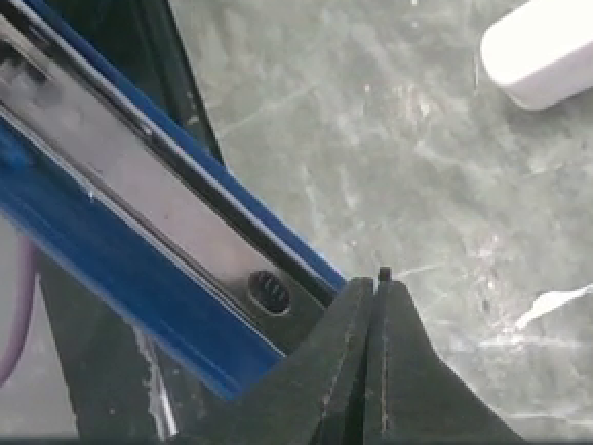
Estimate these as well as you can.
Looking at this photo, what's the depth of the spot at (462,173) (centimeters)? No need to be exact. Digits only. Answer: 33
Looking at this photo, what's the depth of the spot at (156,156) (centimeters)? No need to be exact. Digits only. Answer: 15
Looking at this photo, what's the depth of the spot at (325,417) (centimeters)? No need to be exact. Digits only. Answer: 9
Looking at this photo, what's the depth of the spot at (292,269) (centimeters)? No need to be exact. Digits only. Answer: 15
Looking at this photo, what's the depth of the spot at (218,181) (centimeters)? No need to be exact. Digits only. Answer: 15
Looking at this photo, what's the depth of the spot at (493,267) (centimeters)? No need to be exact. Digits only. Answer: 32
